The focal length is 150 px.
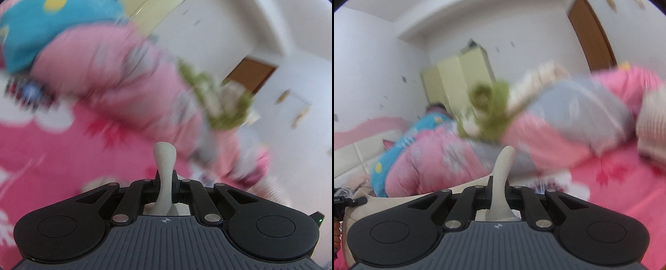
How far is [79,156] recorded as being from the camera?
0.229 m

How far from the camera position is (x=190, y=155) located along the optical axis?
1.744 ft

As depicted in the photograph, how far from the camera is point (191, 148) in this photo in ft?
1.647

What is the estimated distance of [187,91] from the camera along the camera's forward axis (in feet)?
1.497

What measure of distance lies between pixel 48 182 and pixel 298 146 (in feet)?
6.446

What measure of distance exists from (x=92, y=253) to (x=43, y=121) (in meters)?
0.265

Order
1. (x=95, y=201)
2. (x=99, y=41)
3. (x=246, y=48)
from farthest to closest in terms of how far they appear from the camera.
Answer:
(x=246, y=48) > (x=99, y=41) > (x=95, y=201)

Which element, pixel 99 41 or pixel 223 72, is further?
pixel 223 72

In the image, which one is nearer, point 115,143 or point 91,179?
point 91,179

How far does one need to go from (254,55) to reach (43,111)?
10.500 feet

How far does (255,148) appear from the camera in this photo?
667mm

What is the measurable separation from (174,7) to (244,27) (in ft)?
5.165

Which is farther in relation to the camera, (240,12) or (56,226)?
(240,12)

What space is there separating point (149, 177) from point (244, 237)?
298 mm

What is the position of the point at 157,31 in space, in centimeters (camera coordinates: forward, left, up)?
(194.3, 13.6, 156.0)

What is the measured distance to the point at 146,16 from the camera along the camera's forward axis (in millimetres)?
1500

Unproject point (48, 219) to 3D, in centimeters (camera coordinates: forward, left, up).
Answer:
(4.8, 5.4, -3.7)

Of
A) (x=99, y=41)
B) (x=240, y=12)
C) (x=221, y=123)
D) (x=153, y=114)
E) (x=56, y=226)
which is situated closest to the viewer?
(x=56, y=226)

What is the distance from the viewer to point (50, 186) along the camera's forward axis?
147 millimetres

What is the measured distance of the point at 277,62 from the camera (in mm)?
1846

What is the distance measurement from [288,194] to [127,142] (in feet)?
5.482

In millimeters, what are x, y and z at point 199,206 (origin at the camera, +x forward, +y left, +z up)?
(68, -16, -33)

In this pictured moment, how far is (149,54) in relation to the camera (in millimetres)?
355
